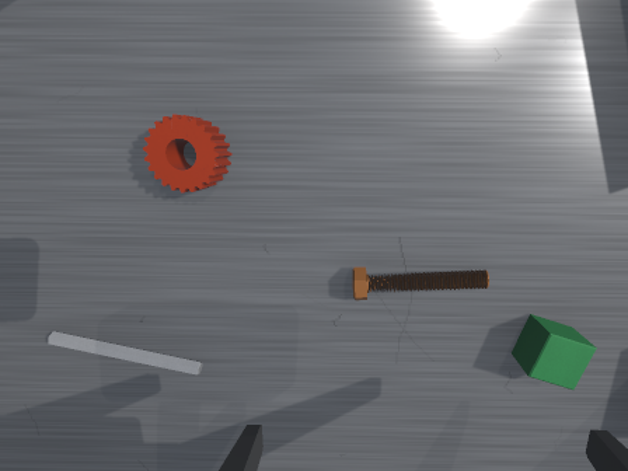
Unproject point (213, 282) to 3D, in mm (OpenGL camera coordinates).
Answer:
(-42, -21, -176)

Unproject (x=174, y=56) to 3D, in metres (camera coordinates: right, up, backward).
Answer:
(-0.050, 0.065, -0.159)

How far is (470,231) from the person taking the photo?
0.520 feet

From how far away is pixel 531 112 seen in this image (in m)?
0.15

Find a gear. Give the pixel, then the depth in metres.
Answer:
[174,159], 0.157 metres

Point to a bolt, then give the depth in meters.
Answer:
(417,281), 0.157 meters

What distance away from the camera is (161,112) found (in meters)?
0.16

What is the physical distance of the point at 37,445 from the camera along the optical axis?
20.5 cm

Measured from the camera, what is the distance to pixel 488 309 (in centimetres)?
16.4

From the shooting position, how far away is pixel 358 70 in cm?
15.2

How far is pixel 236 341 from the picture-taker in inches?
7.12

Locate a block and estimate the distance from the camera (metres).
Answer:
(553,352), 0.145 metres

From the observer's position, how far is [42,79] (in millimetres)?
166
